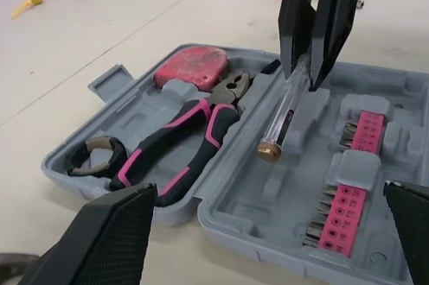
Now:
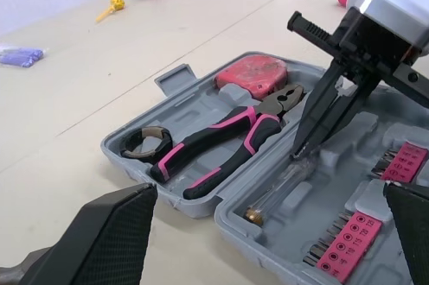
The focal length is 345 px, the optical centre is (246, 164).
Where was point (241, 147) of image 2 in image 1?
[204, 142]
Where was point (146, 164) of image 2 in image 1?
[102, 179]
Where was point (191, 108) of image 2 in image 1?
[135, 111]
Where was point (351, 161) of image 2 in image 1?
[316, 136]
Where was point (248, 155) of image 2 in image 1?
[214, 149]
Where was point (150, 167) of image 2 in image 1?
[109, 181]
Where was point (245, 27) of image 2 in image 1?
[167, 20]
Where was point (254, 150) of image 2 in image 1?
[219, 143]
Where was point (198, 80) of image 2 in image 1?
[136, 81]
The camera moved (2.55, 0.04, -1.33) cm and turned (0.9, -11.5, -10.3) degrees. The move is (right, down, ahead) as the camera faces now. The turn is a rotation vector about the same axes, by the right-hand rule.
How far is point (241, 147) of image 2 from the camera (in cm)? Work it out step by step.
Same point in image 1: (204, 142)
Lens distortion: small
Corrected for the turn = (204, 142) rotated by (-0.9, 11.5, 10.3) degrees = (277, 147)
Shift in x = 277 - 241 = 36 px
Pixels from centre = 277 - 246 = 31 px
Depth = (focal length * move right - pixels from centre * move ahead) / shift = (345 * 2.55 - 31 * (-1.33)) / 36 = (879.75 - (-41.23)) / 36 = 920.98 / 36 = 25.6 cm
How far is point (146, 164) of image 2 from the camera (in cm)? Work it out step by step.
Same point in image 1: (102, 179)
Lens distortion: small
Corrected for the turn = (102, 179) rotated by (-0.9, 11.5, 10.3) degrees = (177, 165)
Shift in x = 177 - 146 = 31 px
Pixels from centre = 177 - 246 = -69 px
Depth = (focal length * move right - pixels from centre * move ahead) / shift = (345 * 2.55 - (-69) * (-1.33)) / 31 = (879.75 - 91.77) / 31 = 787.98 / 31 = 25.4 cm
